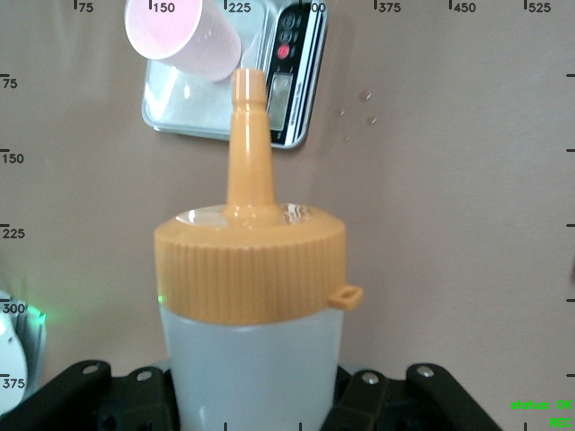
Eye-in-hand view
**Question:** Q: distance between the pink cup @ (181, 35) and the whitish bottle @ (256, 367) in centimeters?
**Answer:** 27.9 cm

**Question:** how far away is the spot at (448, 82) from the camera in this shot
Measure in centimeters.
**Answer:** 31.2 cm

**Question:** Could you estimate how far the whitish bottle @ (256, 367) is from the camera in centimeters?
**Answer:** 9.0 cm

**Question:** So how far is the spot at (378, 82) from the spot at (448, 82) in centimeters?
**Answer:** 6.3 cm

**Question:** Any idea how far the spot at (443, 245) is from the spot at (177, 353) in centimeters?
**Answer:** 27.9 cm

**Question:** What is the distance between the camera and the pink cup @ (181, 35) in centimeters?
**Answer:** 28.1 cm

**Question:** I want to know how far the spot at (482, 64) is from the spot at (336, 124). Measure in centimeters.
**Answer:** 13.7 cm

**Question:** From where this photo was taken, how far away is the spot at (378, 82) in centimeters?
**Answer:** 33.6 cm

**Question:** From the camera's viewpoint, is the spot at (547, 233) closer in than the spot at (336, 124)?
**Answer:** Yes

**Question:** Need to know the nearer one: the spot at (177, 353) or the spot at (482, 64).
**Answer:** The spot at (177, 353)

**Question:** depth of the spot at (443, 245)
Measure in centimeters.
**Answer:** 31.5 cm

